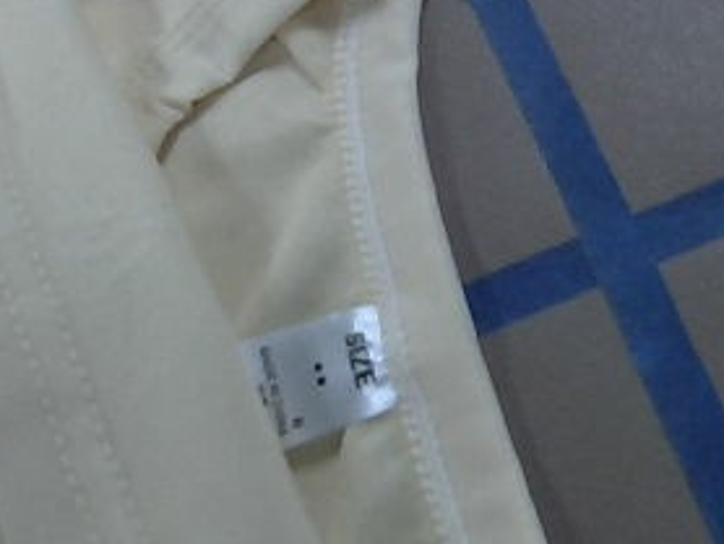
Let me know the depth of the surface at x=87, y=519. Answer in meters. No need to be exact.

I'd estimate 0.19 meters.

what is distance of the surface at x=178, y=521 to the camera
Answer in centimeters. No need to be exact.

That's 19 centimeters.

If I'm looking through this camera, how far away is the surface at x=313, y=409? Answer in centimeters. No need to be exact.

20 centimeters from the camera.

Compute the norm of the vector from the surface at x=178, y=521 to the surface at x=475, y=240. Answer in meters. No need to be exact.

My estimate is 0.07 meters.

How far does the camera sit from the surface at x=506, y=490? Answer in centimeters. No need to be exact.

That's 19 centimeters.

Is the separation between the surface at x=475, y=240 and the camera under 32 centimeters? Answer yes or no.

Yes.

